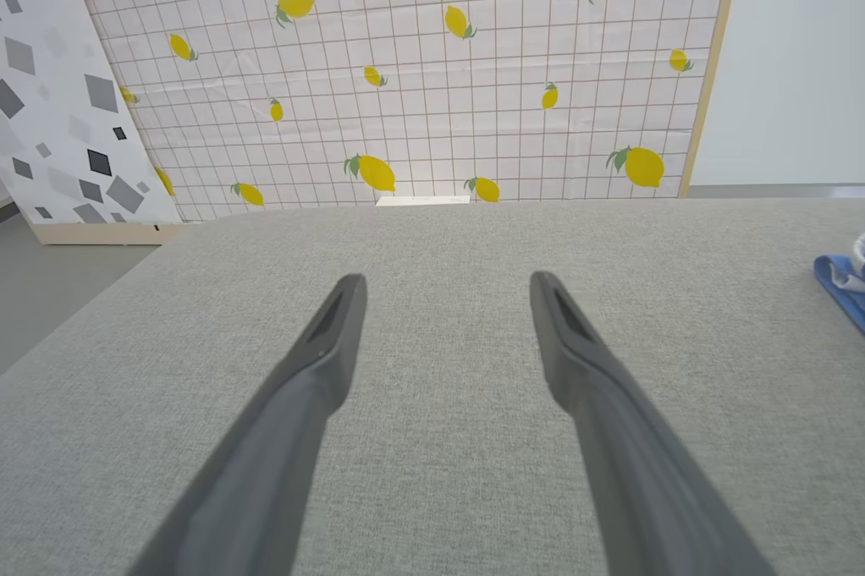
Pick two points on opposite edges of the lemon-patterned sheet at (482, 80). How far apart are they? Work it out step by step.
Real size ≈ 127.0 cm
Endpoints: (124, 98), (704, 69)
Size in the image = sqrt((704 - 124)^2 + (98 - 69)^2) = 581 px
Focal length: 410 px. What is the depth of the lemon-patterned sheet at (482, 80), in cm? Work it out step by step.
Depth = focal length * real size / size in the image = 410 * 127.0 / 581 = 89.6 cm
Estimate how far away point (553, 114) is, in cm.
85.0
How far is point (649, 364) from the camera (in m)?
0.229
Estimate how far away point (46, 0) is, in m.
0.857
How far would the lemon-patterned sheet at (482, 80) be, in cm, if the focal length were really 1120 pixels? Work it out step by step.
Depth = focal length * real size / size in the image = 1120 * 127.0 / 581 = 244.8 cm
